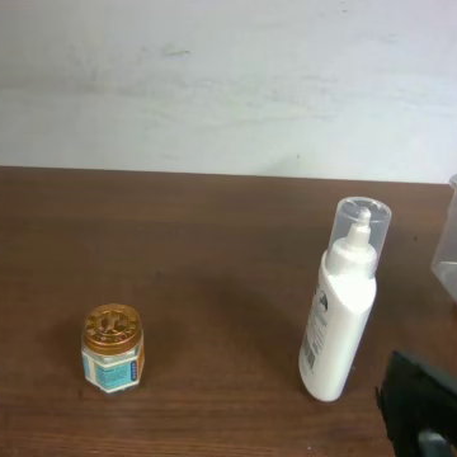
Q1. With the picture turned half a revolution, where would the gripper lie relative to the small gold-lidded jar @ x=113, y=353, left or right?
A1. left

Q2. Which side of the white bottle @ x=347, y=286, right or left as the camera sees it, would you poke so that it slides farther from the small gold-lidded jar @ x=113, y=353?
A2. left

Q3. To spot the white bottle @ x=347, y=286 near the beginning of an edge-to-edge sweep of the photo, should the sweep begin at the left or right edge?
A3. right

